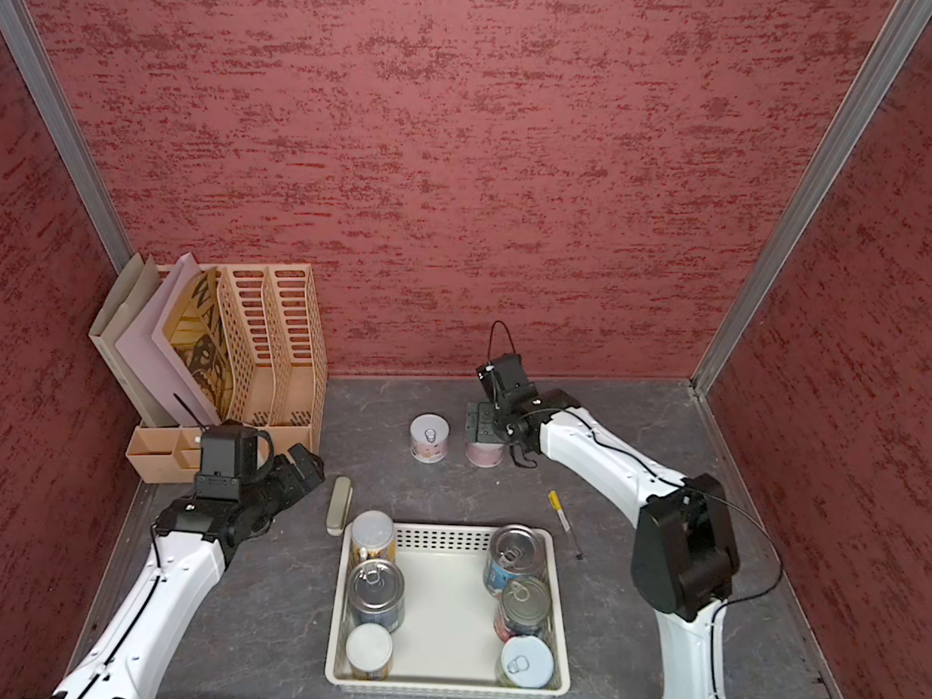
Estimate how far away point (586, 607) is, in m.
0.91
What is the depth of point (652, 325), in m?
1.16
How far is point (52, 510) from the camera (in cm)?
83.7
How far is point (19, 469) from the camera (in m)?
0.77
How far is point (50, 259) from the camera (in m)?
0.83
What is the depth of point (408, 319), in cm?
114.7
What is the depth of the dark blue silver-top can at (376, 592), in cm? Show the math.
Opposite edges: (376, 561), (376, 623)
True size ≈ 8.8 cm
Size in pixels = 623 - 561 = 62 px
Focal length ≈ 550 px
Depth = focal length · true size / size in pixels = 550 · 8.8 / 62 = 78.1 cm
